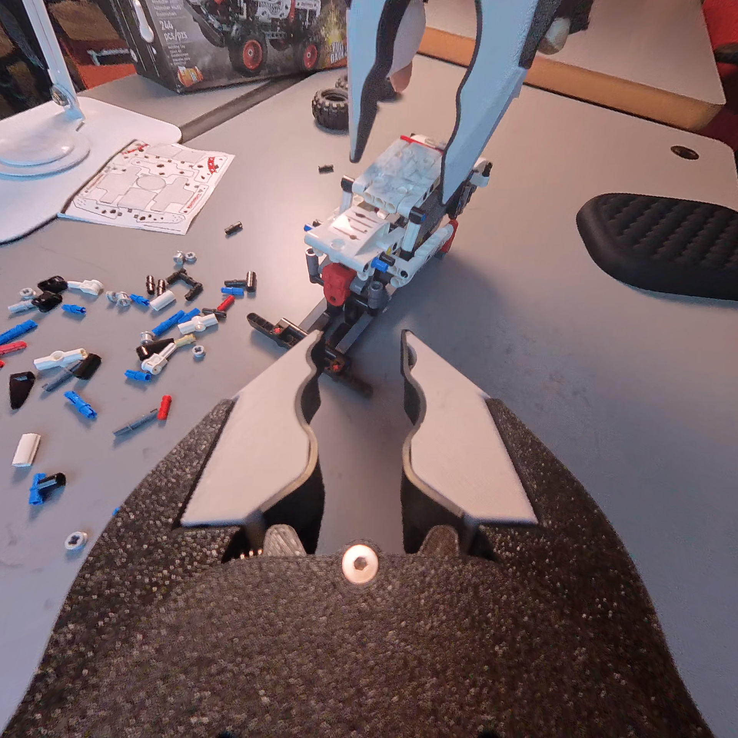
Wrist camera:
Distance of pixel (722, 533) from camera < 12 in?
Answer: yes
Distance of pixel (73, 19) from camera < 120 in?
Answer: yes
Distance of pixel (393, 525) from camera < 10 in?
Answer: yes
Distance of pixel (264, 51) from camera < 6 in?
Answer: no
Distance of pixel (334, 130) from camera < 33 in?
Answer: yes
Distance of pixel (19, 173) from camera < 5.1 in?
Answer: no
